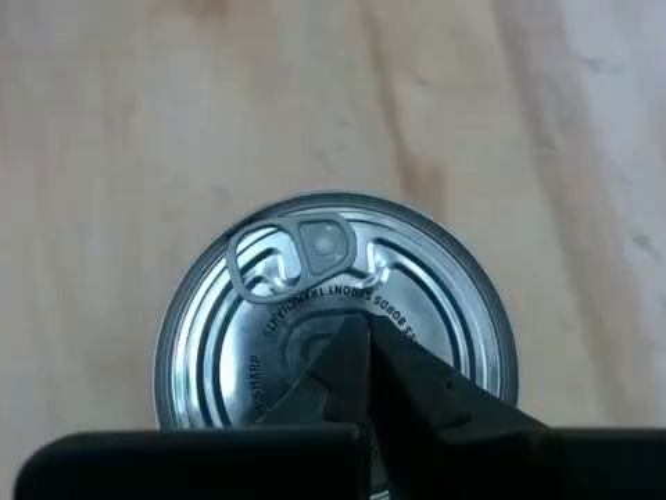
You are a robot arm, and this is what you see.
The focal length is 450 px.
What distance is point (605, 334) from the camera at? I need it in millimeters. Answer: Maybe 145 millimeters.
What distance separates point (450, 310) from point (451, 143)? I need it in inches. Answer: About 2 inches.
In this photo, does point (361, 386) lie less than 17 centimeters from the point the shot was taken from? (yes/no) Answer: Yes.
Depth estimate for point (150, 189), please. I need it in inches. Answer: The depth is 5 inches.
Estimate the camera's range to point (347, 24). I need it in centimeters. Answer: 15 centimeters from the camera.
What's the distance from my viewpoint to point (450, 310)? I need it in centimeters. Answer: Depth: 12 centimeters.
